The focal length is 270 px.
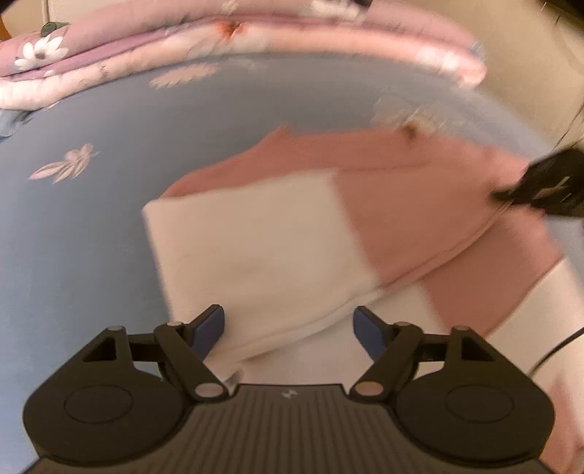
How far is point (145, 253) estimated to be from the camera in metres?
0.202

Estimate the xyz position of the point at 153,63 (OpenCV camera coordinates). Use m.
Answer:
(-0.316, -0.426, 0.474)

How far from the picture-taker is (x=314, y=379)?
5.93 inches

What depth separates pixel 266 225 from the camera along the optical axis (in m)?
0.208

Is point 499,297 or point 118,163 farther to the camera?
point 118,163

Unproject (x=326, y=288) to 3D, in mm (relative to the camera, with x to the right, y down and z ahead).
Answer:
(26, 30, 183)

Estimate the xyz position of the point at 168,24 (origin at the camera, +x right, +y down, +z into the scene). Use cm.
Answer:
(-27.4, -50.3, 42.2)

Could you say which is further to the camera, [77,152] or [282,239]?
[77,152]

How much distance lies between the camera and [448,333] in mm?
172

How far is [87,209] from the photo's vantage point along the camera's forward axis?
0.742 feet

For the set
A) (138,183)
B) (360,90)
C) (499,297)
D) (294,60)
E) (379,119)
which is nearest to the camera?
(499,297)

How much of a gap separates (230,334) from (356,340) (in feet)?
0.265

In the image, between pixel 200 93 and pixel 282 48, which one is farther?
pixel 282 48

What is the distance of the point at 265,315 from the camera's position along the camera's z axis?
0.168 metres

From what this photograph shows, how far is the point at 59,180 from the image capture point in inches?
9.94

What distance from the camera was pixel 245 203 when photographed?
219 millimetres

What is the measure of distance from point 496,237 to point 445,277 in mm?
111

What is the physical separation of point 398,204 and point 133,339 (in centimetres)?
23.7

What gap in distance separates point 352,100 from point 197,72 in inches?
12.51

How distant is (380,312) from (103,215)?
26.2 cm

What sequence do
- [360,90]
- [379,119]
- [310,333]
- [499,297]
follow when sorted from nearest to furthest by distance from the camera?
[310,333] → [499,297] → [379,119] → [360,90]

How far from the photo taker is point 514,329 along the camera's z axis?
175 millimetres

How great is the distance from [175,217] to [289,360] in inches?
5.46
